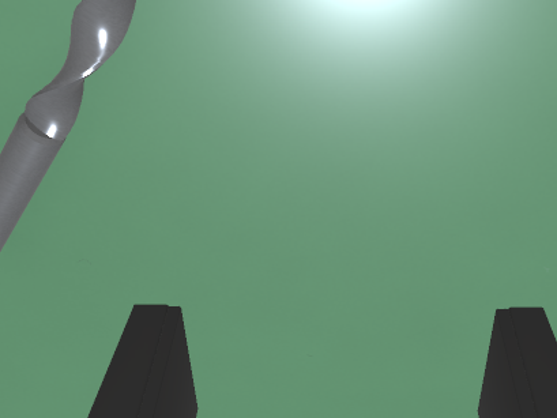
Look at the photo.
Between the surface at column 33, row 281 and the surface at column 533, row 134, the object deeper in the scene is the surface at column 33, row 281.
Measured from the camera, the surface at column 236, row 391 is 17.9 cm away.
The camera sees the tray at column 338, row 203 at a depth of 14.0 cm.
Along the camera's viewing axis, the surface at column 475, row 128 is 12.7 cm out.
From the lens, the surface at column 323, row 105 is about 12.7 cm away.
